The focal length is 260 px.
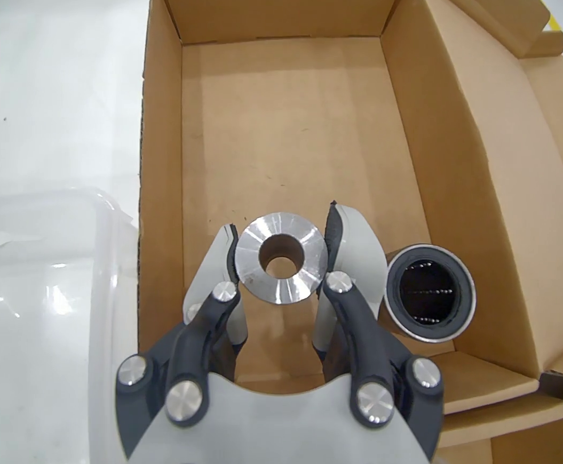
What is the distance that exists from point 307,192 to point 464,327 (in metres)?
0.14

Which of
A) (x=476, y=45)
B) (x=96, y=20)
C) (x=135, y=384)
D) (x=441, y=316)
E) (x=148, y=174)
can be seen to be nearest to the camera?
(x=135, y=384)

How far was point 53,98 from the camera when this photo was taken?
0.23 m

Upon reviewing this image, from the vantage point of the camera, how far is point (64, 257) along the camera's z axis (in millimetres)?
200

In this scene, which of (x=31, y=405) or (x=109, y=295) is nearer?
(x=109, y=295)

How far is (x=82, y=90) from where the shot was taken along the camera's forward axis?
23.7 centimetres

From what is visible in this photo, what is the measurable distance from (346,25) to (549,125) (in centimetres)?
25.9

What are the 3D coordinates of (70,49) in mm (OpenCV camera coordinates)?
(-218, -187, 247)

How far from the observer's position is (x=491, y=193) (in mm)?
150

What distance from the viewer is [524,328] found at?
0.439ft

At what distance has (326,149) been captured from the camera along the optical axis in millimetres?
223

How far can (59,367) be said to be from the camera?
0.610 ft

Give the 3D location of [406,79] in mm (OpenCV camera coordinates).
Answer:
(113, -138, 218)

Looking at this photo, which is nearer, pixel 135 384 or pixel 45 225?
pixel 135 384

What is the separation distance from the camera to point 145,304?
0.13m

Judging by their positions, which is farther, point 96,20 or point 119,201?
point 96,20

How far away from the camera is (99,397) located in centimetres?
9.6

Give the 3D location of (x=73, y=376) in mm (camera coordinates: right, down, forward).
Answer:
(-153, 106, 185)

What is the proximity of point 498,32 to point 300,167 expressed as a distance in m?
0.27

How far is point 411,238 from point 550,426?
146 millimetres

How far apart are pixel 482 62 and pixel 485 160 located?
115 millimetres

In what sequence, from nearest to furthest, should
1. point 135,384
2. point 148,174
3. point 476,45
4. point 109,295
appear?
1. point 135,384
2. point 109,295
3. point 148,174
4. point 476,45

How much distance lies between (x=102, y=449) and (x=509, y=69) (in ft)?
1.38
